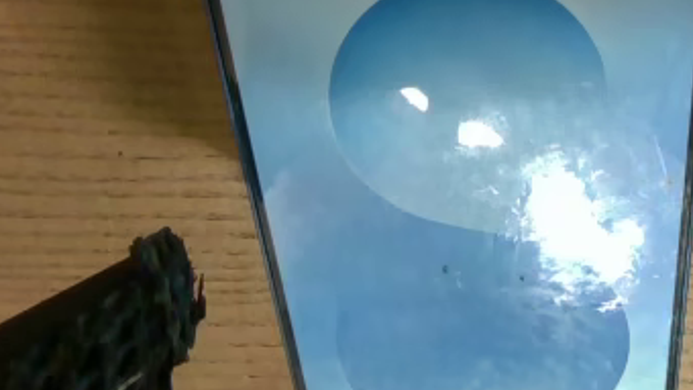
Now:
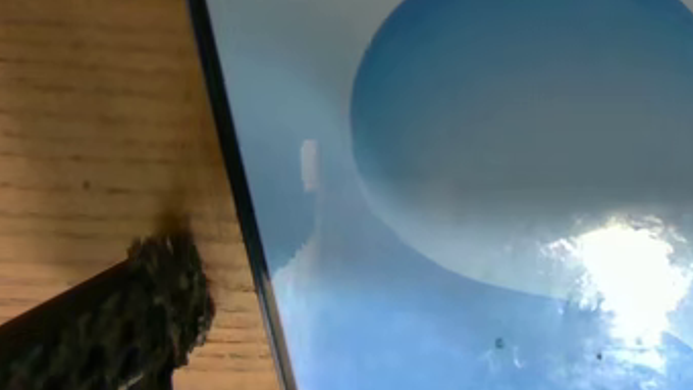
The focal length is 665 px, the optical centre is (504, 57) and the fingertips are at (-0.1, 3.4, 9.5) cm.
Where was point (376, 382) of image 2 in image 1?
[352, 301]
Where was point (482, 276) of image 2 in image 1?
[431, 216]
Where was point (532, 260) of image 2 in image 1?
[468, 202]
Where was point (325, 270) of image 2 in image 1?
[310, 213]
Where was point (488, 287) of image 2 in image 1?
[436, 224]
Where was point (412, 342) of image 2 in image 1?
[379, 268]
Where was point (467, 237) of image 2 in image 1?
[420, 186]
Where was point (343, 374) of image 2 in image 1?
[326, 297]
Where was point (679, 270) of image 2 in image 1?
[579, 208]
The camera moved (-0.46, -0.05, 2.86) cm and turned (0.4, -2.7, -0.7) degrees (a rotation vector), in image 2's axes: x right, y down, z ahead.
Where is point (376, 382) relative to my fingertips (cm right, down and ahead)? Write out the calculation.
In image 1: (352, 301)
Lens distortion: small
Without the rotation = (352, 301) rotated by (-0.4, 2.7, 0.7) degrees = (381, 302)
Shift in y = 302 − 382 = -80 px
Pixels from centre = 302 − 57 = 245 px
Depth = (focal length × move down − pixels from centre × move ahead) / shift = (665 × (-0.05) − 245 × 2.86) / (-80) = (-33.25 − 700.7) / (-80) = -733.95 / (-80) = 9.2 cm
Right of the camera = (x − centre x) × depth / focal length = (376 − 504) × 9.2 / 665 = -1.8 cm
Down from the camera = (y − centre y) × depth / focal length = (382 − 57) × 9.2 / 665 = 4.5 cm
From the fingertips = (right, down, depth) − fingertips = (-1.8, 4.5, 9.2) − (-0.1, 3.4, 9.5) = (-1.7, 1.1, -0.3) cm
Between the fingers? yes
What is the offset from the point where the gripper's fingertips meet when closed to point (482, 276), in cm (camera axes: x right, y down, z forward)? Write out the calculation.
In image 1: (431, 216)
Lens distortion: small
Without the rotation = (431, 216) rotated by (-0.4, 2.7, 0.7) degrees = (461, 220)
Shift in y = 220 − 276 = -56 px
Pixels from centre = 220 − 57 = 163 px
Depth = (focal length × move down − pixels from centre × move ahead) / shift = (665 × (-0.05) − 163 × 2.86) / (-56) = (-33.25 − 466.18) / (-56) = -499.43 / (-56) = 8.9 cm
Right of the camera = (x − centre x) × depth / focal length = (482 − 504) × 8.9 / 665 = -0.3 cm
Down from the camera = (y − centre y) × depth / focal length = (276 − 57) × 8.9 / 665 = 2.9 cm
From the fingertips = (right, down, depth) − fingertips = (-0.3, 2.9, 8.9) − (-0.1, 3.4, 9.5) = (-0.2, -0.5, -0.6) cm
Between the fingers? yes
